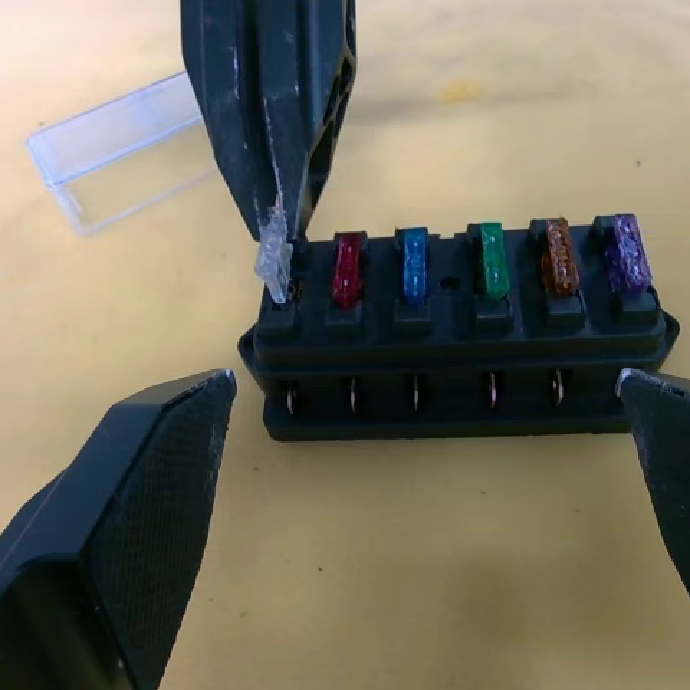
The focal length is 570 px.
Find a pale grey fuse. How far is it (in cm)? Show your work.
Pixel: (272, 266)
Opposite edges: (270, 292), (279, 207)
Size in the image = sqrt((279 - 270)^2 + (292 - 207)^2) = 85 px
True size: about 1.9 cm
Distance from the camera = focal length * true size / size in the image = 570 * 1.9 / 85 = 12.7 cm
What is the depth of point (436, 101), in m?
0.236
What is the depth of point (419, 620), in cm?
11.8
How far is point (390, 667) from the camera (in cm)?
11.3
